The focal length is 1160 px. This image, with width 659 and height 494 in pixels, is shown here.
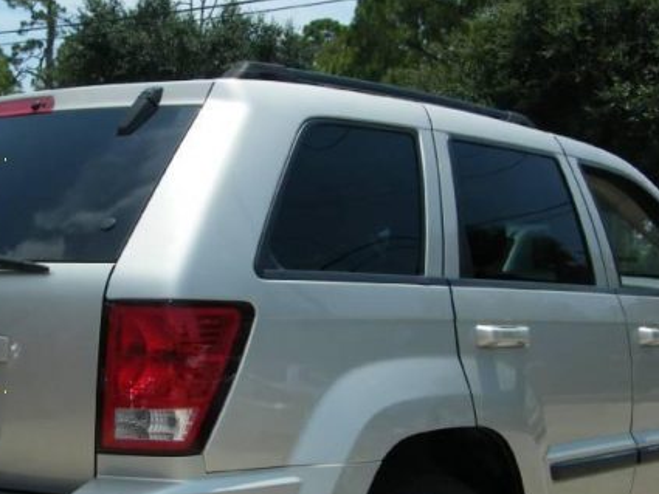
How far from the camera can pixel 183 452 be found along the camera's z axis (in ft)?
8.86

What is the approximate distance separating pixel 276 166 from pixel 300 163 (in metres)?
0.11

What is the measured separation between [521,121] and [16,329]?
2208 millimetres

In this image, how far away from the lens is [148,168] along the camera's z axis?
9.93ft

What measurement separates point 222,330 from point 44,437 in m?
0.51

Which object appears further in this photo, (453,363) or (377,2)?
(377,2)

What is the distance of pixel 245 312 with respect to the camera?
2.82 meters

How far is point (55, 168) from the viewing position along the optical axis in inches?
125

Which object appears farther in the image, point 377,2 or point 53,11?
point 53,11

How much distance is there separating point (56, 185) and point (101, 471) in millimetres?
836

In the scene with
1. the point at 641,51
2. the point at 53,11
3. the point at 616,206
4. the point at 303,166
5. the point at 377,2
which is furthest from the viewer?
the point at 53,11

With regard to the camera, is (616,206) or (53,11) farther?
(53,11)

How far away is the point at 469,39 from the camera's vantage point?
23.1 meters

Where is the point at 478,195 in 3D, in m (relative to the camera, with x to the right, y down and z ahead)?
(0.48, -0.17, 3.79)

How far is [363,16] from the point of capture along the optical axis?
4129 cm

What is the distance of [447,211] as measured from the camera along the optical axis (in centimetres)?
360

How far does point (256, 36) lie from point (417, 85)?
1073 cm

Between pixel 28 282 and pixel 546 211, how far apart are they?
1.97m

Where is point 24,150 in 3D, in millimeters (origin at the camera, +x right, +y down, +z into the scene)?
(-873, -274, 3304)

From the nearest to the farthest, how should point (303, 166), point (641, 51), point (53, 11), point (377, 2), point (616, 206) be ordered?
point (303, 166) → point (616, 206) → point (641, 51) → point (377, 2) → point (53, 11)

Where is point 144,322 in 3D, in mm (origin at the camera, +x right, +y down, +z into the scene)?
(-438, 180, 2726)

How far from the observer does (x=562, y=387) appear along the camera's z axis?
3.81m

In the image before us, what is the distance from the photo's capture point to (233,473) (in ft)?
9.00
